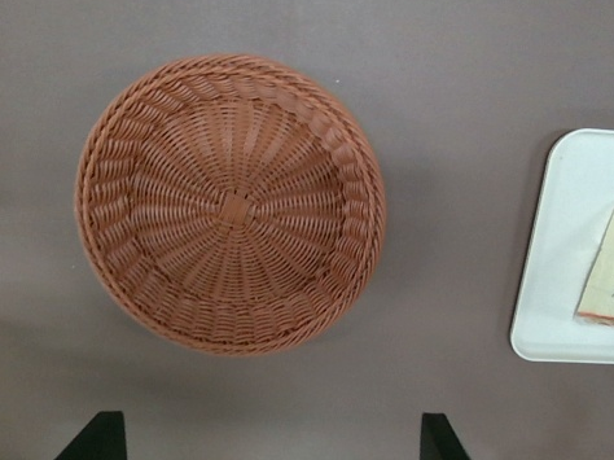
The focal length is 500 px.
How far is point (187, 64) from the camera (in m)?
0.430
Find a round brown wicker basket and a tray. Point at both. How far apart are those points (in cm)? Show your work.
Round brown wicker basket: pixel (231, 201), depth ~ 52.0 cm
Tray: pixel (597, 167), depth ~ 52.5 cm
Difference in the image plane ~ 38.5 cm
Depth difference = 52.5 - 52.0 = 0.5 cm
Distance = sqrt(difference in the image plane**2 + depth difference**2) = sqrt(38.5**2 + 0.5**2) = 38.5 cm
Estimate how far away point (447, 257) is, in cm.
55.6
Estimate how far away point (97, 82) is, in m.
0.488
